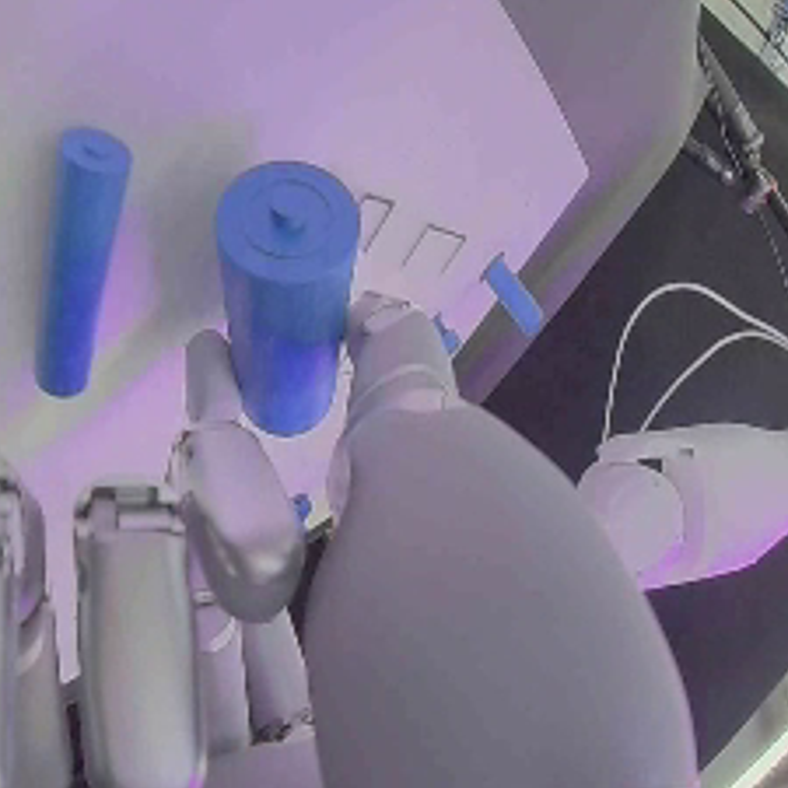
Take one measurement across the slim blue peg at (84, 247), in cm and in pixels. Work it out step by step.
True size ≈ 5.0 cm
Edge pixels: (68, 399), (97, 130)
Apparent size = √((97 - 68)² + (399 - 130)²) = 271 px
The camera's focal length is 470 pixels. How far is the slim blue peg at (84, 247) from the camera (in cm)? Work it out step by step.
Depth = focal length · true size / apparent size = 470 · 5.0 / 271 = 8.7 cm
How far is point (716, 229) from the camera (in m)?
0.55
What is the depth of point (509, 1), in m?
0.13
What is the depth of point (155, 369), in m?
0.14
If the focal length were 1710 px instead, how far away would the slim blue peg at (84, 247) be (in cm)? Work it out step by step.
Depth = focal length · true size / apparent size = 1710 · 5.0 / 271 = 31.5 cm
